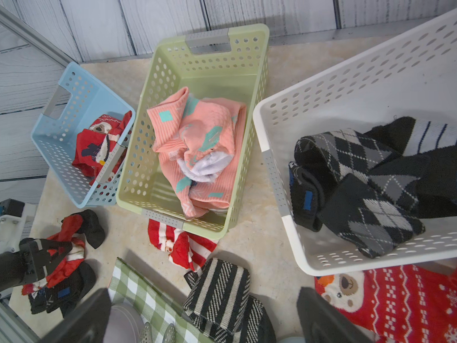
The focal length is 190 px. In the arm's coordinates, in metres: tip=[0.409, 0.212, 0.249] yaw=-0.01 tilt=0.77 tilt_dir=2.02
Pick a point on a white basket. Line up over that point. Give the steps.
White basket: pixel (417, 76)
Where the gripper would land: (265, 248)
Error right in the image ≈ 0.210 m
Error up in the image ≈ 0.215 m
Image right, in the arm's axes = (cos(yaw), sin(yaw)) = (cos(-0.01), sin(-0.01)) = (1.000, -0.010)
Image up, in the arm's axes = (-sin(yaw), cos(yaw)) = (0.010, 1.000)
Move = error right * image right + error up * image up = 0.210 * (1.000, -0.010) + 0.215 * (0.010, 1.000) = (0.212, 0.213) m
New position = tip + move = (0.409, 0.212) + (0.212, 0.213) = (0.621, 0.425) m
Length of the move = sqrt(0.212^2 + 0.213^2) = 0.301 m
Already lined up (within 0.02 m)? 0.301 >= 0.02, so no
